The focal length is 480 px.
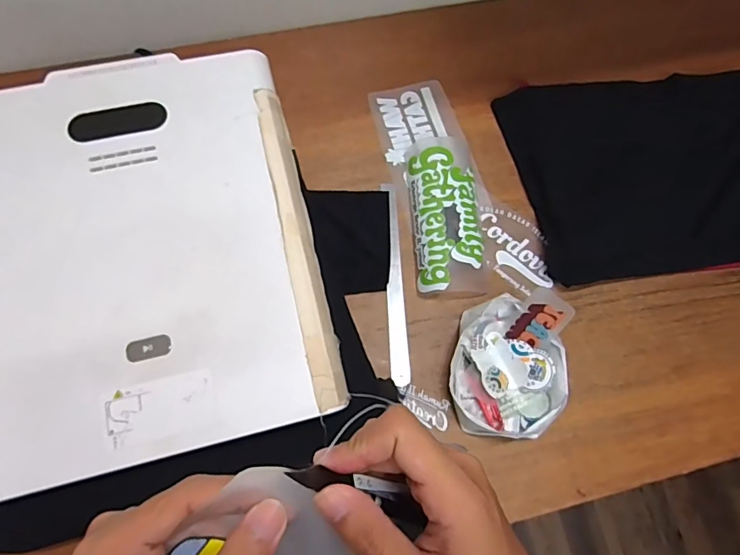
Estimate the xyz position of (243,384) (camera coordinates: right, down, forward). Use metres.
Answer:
(-0.144, 0.122, 0.543)

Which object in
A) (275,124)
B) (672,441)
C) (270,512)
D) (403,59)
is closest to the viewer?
(270,512)

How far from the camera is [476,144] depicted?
0.840 metres

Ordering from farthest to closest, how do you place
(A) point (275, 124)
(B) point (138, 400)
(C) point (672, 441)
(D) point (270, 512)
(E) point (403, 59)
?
(E) point (403, 59) > (C) point (672, 441) > (A) point (275, 124) > (B) point (138, 400) > (D) point (270, 512)

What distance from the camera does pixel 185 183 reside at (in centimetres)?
60.2

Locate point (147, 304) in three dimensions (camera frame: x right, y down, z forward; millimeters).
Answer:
(-257, 31, 553)

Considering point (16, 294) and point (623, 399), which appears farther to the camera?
point (623, 399)

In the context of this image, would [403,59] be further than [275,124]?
Yes

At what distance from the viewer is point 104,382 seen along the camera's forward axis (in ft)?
1.726

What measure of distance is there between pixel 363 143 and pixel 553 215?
0.342 m

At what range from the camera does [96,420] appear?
0.516 m

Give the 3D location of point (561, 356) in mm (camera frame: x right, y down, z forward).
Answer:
(275, 114, 686)

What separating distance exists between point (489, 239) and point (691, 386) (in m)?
0.377

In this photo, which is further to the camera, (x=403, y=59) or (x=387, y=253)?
(x=403, y=59)

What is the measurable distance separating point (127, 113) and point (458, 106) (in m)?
0.538

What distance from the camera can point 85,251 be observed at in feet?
1.874

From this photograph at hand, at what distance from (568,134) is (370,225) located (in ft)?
1.292

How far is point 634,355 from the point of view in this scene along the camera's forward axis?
2.428 feet

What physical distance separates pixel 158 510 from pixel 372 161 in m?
0.697

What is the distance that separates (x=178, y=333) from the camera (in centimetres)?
54.6

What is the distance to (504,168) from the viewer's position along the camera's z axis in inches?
32.57

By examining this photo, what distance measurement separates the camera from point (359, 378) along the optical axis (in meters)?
0.606

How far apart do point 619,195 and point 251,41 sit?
2.315ft
